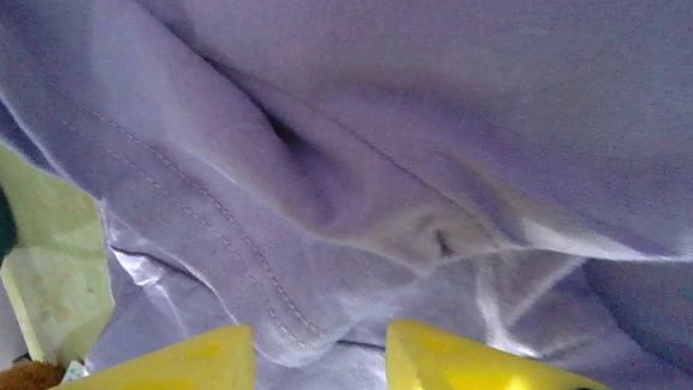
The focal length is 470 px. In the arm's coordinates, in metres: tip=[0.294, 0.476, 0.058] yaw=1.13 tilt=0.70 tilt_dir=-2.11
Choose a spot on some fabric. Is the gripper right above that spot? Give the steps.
Fabric: pixel (274, 78)
Spot straight below the gripper: (378, 291)
Gap right in the picture ≈ -0.031 m
Gap up in the picture ≈ 0.046 m
Picture right, in the arm's axes = (cos(yaw), sin(yaw)) = (cos(1.13), sin(1.13)) = (0.427, 0.904)
Picture up, in the arm's axes = (-sin(yaw), cos(yaw)) = (-0.904, 0.427)
Move = gap right · picture right + gap up · picture up = -0.031 · (0.427, 0.904) + 0.046 · (-0.904, 0.427) = (-0.055, -0.008) m
New position = tip + move = (0.294, 0.476) + (-0.055, -0.008) = (0.239, 0.468) m
Distance to move = √((-0.055)² + (-0.008)²) = 0.056 m
Lined up (within 0.02 m)? 0.056 ≥ 0.02, so no
